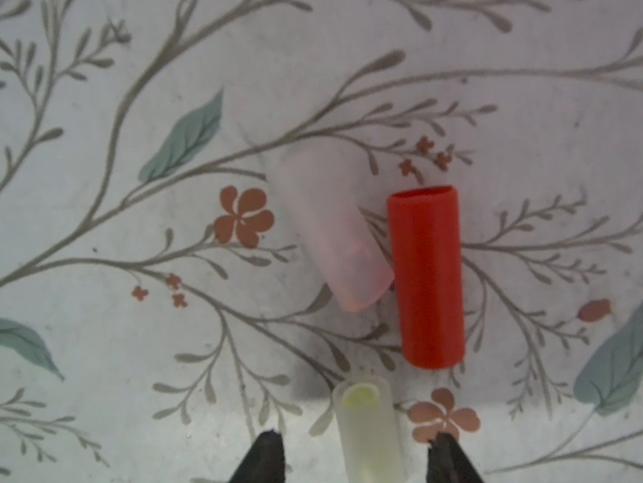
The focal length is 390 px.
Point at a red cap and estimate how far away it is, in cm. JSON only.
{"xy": [423, 213], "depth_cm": 8.3}
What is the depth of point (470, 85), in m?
0.092
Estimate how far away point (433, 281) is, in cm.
8.6
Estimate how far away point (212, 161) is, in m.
0.097
